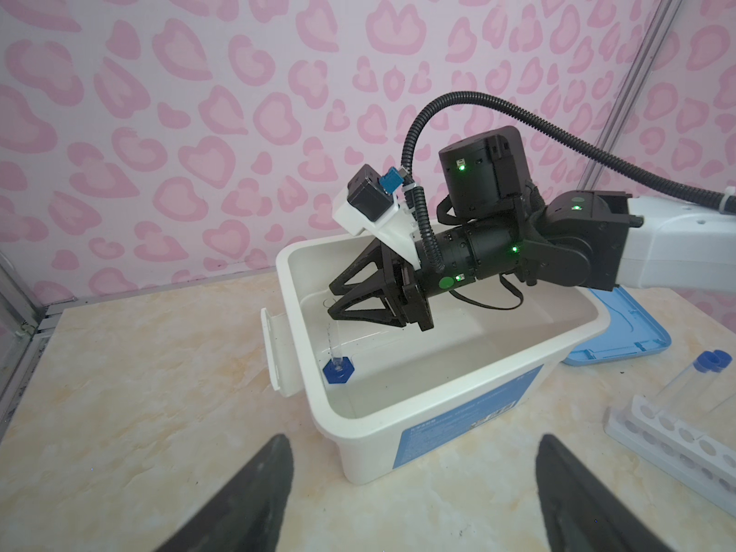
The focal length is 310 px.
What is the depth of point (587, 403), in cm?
45.4
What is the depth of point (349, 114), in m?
0.528
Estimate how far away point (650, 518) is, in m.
0.353
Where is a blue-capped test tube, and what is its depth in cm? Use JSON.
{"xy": [692, 386], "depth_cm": 34.5}
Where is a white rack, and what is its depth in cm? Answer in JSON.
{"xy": [688, 449], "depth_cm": 36.8}
